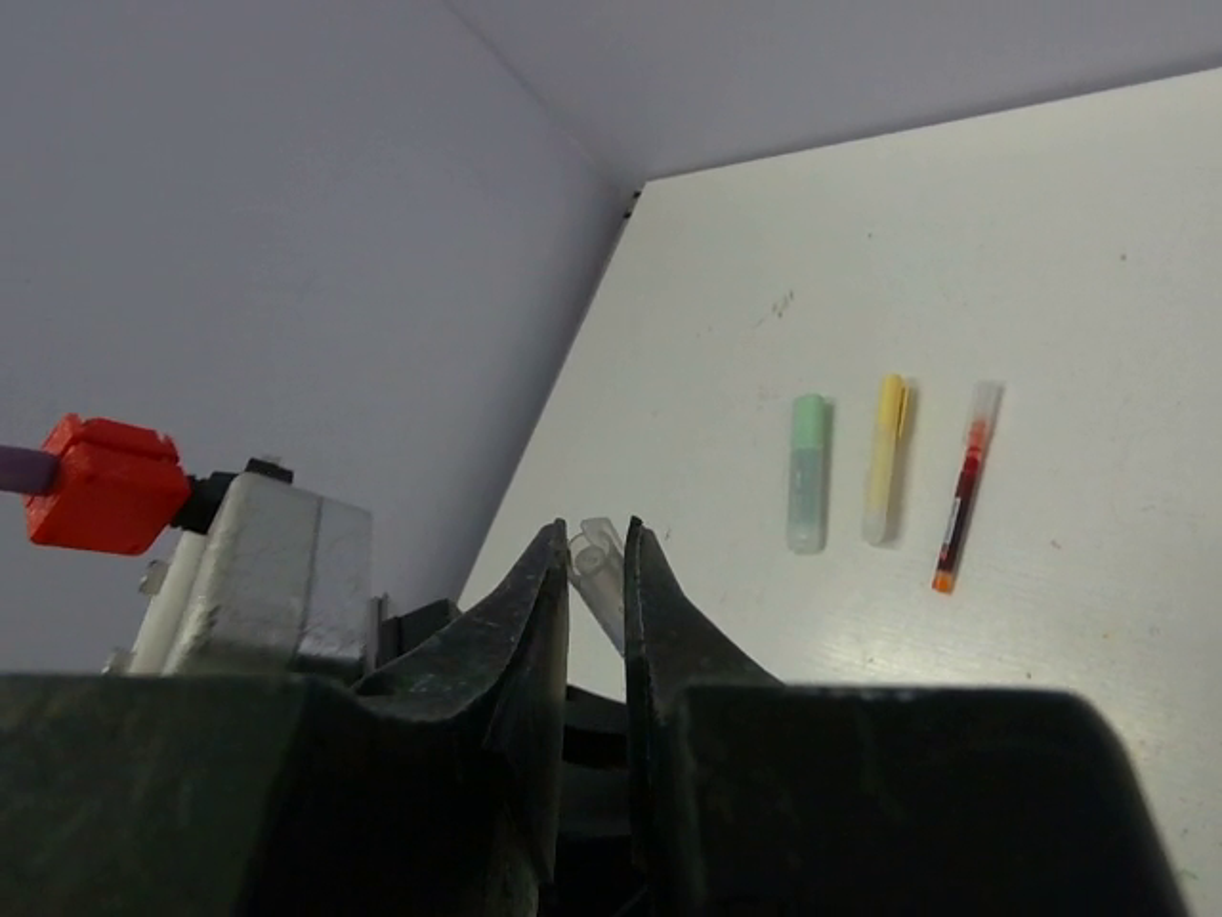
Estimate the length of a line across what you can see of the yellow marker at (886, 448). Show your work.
True size: about 11.7 cm
Edges: (872, 543), (897, 375)
Size in the image = sqrt((897 - 872)^2 + (543 - 375)^2) = 170 px
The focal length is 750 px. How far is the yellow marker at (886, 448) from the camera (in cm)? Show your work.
Depth = focal length * true size / size in the image = 750 * 11.7 / 170 = 51.6 cm
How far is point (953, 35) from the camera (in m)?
0.537
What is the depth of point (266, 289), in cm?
62.0
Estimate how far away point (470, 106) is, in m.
0.738
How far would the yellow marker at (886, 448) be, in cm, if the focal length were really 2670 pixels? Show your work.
Depth = focal length * true size / size in the image = 2670 * 11.7 / 170 = 183.8 cm
